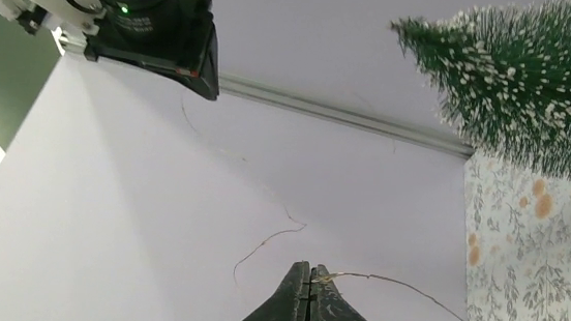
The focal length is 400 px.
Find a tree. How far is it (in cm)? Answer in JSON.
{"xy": [539, 84], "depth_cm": 16.9}
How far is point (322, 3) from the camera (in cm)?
70.9
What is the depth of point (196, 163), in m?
0.81
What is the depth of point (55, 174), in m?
0.74
